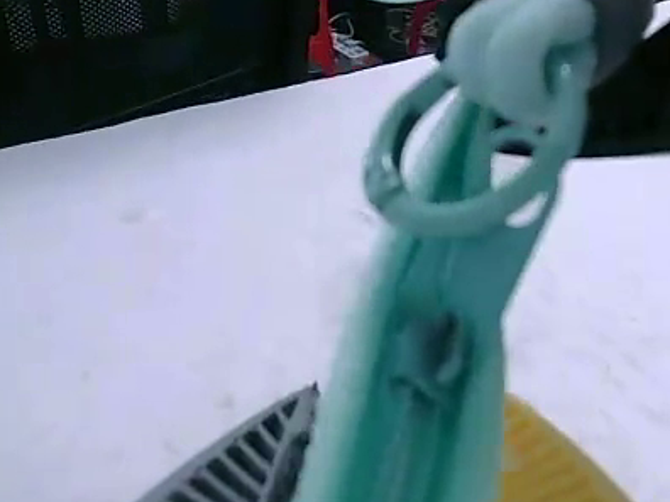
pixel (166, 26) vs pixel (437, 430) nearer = pixel (437, 430)
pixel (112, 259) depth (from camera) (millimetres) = 406
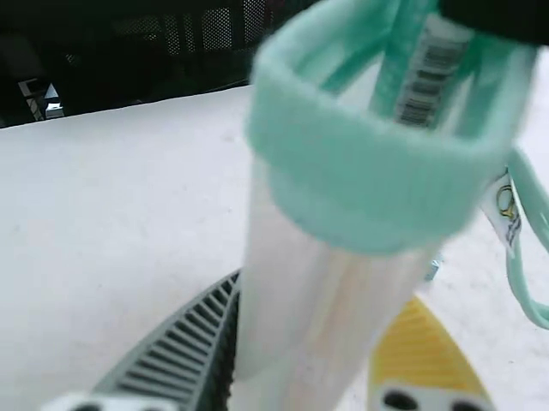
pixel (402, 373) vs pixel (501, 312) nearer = pixel (402, 373)
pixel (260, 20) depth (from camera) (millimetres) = 574
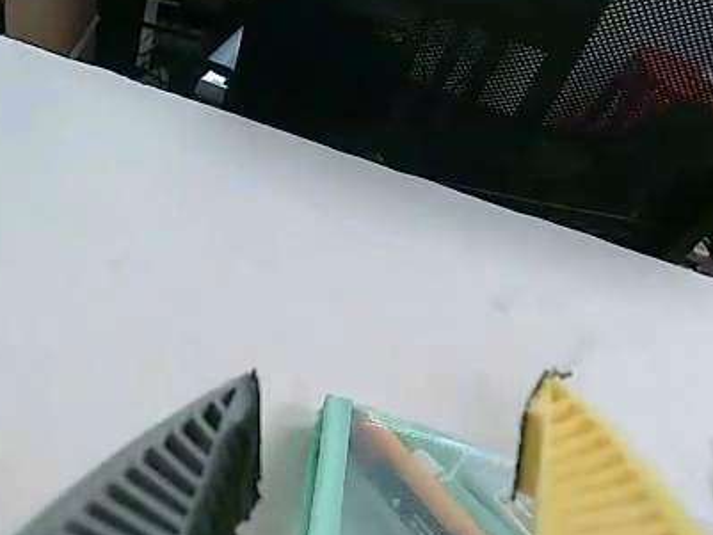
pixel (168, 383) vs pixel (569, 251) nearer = pixel (168, 383)
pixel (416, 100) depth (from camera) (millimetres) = 637
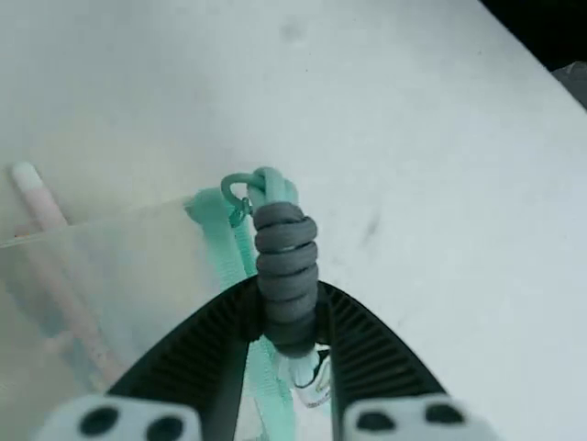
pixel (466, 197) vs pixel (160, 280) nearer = pixel (160, 280)
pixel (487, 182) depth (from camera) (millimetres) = 282
